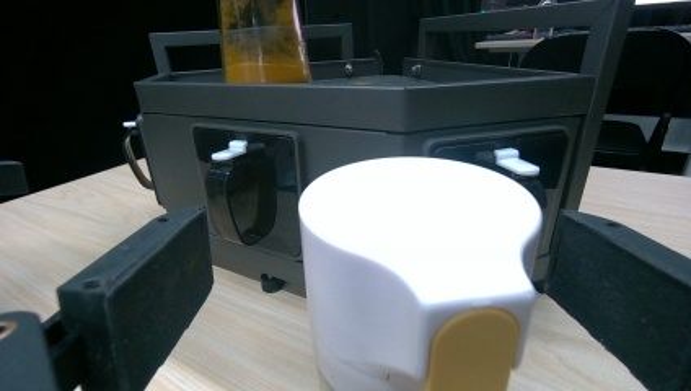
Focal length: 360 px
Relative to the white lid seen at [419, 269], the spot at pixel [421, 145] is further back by ten centimetres.
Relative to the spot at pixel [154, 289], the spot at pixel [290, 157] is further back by thirteen centimetres.
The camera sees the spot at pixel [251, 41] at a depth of twenty-three centimetres.
